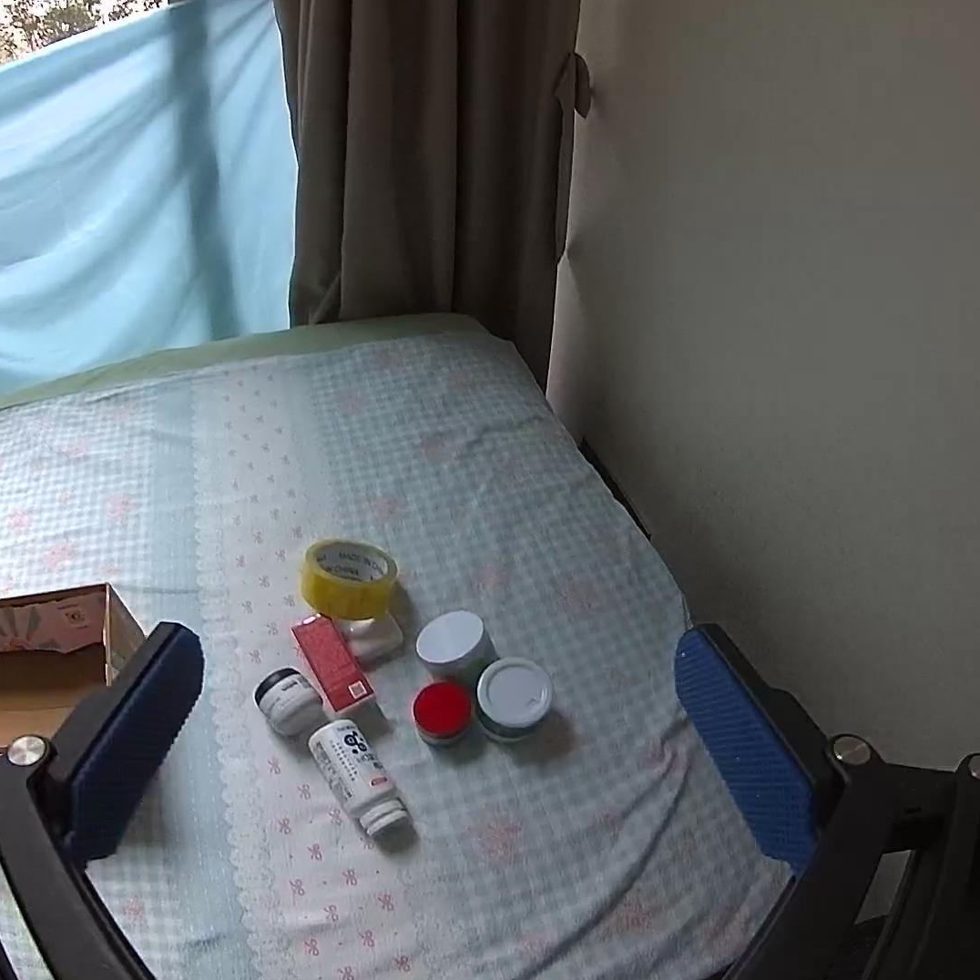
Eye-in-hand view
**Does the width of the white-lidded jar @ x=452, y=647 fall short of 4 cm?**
Nope.

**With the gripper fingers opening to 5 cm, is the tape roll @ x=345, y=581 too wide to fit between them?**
Yep.

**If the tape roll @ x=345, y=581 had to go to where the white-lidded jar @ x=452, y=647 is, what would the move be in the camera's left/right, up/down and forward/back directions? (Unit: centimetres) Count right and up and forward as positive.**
[10, -6, -3]

